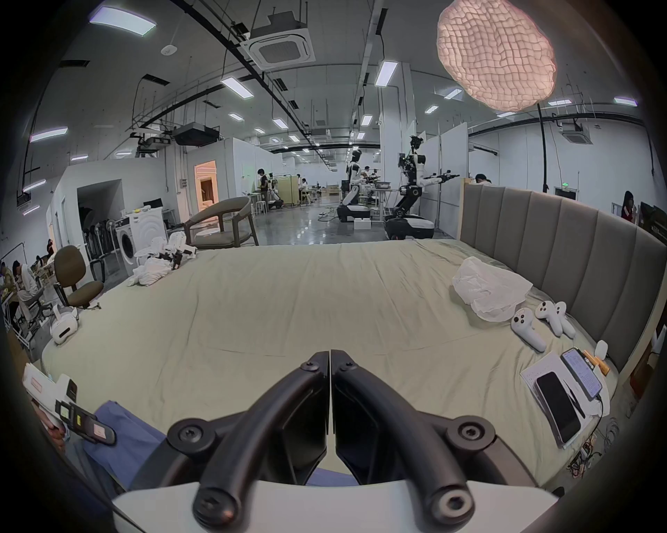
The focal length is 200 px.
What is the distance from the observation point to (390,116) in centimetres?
467.8

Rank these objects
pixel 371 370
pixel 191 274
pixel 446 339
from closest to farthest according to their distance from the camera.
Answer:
pixel 371 370 → pixel 446 339 → pixel 191 274

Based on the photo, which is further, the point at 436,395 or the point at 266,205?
the point at 266,205

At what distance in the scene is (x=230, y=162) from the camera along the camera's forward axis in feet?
18.989

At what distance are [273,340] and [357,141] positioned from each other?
27.625ft

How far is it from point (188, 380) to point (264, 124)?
8.820 m

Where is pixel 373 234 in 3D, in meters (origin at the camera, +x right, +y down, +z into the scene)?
(0.650, -0.531, 3.162)

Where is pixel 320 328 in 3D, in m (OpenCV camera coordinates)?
(-0.031, 0.140, 0.438)

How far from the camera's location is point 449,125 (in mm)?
5691

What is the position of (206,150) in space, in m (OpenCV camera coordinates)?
(-4.750, -4.367, 5.534)

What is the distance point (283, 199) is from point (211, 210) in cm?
598.8

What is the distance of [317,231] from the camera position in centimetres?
363.9

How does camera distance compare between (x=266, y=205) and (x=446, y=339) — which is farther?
(x=266, y=205)

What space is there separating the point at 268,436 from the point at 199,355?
421 millimetres

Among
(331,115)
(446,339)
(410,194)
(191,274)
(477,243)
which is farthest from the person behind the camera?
(331,115)

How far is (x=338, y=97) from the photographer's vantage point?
551.3 cm

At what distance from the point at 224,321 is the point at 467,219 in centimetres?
122.4

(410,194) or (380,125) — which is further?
(380,125)

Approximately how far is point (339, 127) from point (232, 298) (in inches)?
339.74

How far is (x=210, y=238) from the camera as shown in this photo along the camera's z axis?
5.066 feet

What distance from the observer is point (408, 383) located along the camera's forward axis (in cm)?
28.9

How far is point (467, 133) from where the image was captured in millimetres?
1802

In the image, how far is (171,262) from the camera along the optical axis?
2.804 feet
